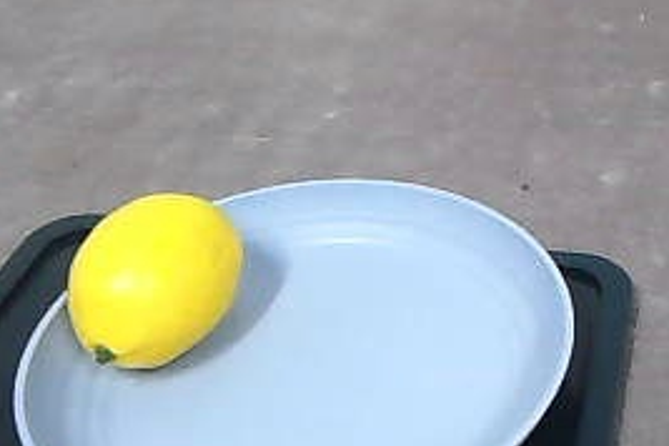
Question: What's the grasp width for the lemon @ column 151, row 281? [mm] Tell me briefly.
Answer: The lemon @ column 151, row 281 measures 71 mm across.

